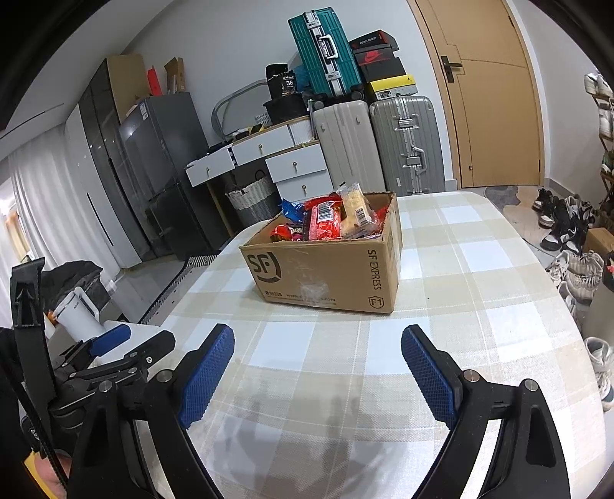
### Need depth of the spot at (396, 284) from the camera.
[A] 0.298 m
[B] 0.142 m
[A]

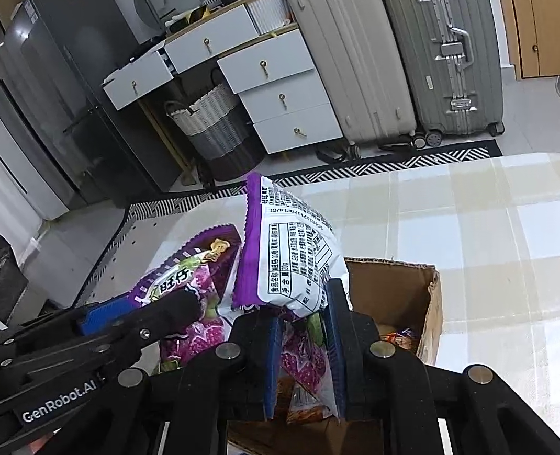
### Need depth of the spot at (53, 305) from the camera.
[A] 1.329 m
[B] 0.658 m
[A]

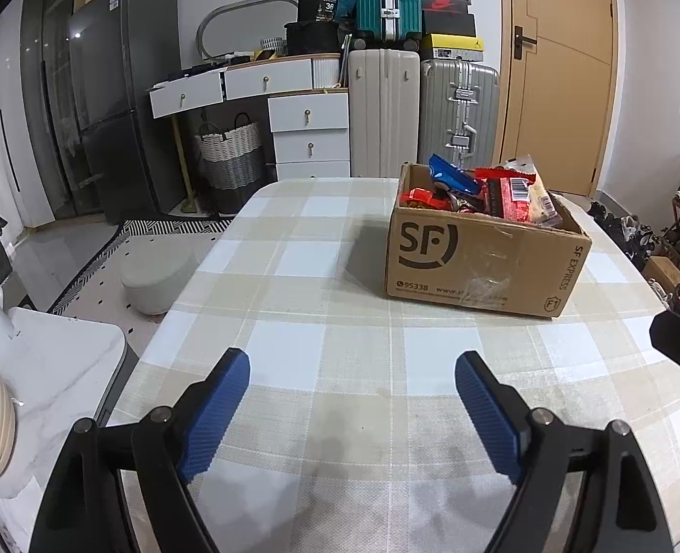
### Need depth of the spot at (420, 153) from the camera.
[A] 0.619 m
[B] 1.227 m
[B]

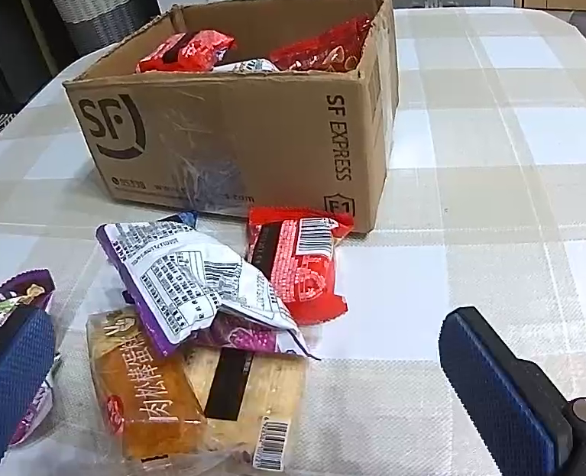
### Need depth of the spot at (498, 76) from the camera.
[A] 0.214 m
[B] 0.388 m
[B]

